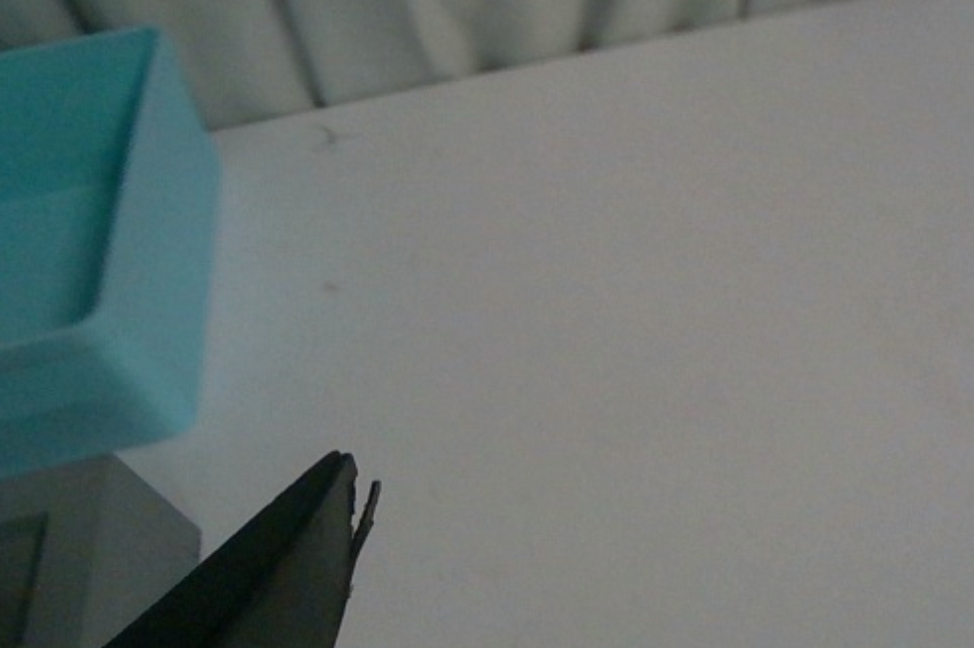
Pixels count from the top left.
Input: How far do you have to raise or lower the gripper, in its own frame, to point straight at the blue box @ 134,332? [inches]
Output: Down: 5.0 inches.
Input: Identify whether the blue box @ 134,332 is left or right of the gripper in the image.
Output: Left.
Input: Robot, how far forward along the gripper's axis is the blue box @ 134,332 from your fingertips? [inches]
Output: 8.6 inches.
